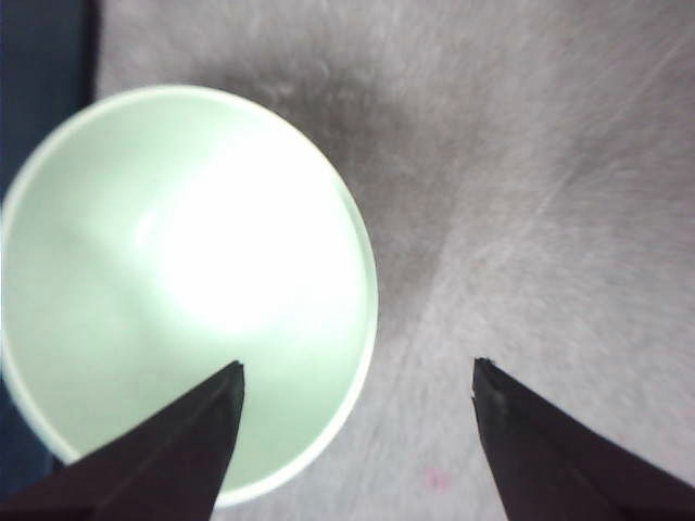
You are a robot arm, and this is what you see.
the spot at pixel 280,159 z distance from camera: 18 cm
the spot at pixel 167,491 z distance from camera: 8 cm
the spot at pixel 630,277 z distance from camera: 19 cm
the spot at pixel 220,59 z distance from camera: 21 cm
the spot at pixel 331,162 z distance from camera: 21 cm
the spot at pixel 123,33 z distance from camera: 22 cm
